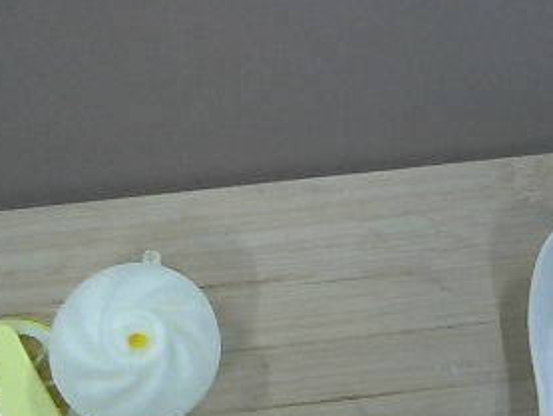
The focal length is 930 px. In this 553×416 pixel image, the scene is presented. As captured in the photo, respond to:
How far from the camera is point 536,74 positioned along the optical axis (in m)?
0.389

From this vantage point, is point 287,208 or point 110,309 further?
point 287,208

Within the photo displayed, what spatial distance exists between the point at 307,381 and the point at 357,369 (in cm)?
1.9

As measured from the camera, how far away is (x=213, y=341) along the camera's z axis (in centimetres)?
32.4

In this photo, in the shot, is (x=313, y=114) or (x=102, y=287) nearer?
(x=102, y=287)

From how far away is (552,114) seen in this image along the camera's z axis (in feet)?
1.269

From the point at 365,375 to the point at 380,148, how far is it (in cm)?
9.3

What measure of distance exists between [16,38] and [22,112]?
0.104 ft

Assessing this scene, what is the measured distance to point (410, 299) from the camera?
0.356 m

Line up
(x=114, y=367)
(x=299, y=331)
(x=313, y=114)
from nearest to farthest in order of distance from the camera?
(x=114, y=367)
(x=299, y=331)
(x=313, y=114)

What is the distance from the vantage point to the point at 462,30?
391 mm

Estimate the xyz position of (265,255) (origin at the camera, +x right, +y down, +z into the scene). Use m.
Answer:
(-0.004, 0.018, 0.356)

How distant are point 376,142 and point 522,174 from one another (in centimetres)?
5.9

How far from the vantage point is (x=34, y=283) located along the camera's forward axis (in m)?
0.347

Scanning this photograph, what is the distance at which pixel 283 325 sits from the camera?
13.81 inches

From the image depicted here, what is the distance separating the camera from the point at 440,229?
1.188 feet

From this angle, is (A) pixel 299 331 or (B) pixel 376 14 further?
(B) pixel 376 14

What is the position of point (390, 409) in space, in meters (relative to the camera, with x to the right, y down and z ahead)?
(0.043, 0.075, 0.347)

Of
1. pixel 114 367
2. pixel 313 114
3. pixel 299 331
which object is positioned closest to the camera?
pixel 114 367

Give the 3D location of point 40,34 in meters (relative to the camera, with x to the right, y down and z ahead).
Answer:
(-0.097, -0.071, 0.380)

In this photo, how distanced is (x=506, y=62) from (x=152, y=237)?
0.543 ft

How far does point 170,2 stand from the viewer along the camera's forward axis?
0.387 meters

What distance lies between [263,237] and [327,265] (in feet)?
0.088
